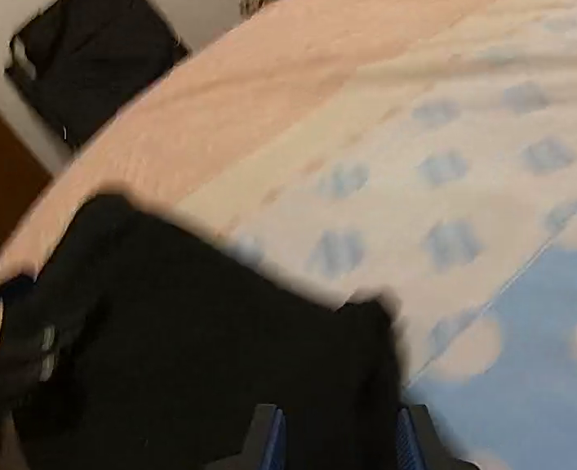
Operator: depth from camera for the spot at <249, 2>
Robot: 204.3 centimeters
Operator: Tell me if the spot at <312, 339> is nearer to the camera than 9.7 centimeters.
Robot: no
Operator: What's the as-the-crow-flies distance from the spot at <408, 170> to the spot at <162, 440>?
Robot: 19.7 centimeters
